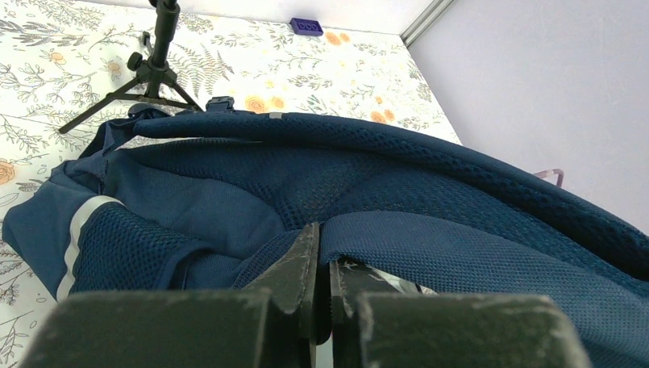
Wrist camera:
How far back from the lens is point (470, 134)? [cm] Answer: Roughly 84.5 cm.
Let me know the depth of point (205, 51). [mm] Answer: Roughly 542 mm.
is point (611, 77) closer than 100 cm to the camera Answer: Yes.
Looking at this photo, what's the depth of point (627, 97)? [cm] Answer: Roughly 61.6 cm.
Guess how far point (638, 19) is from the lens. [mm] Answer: Roughly 588 mm.
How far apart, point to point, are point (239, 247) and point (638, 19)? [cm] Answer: Roughly 78.0 cm.
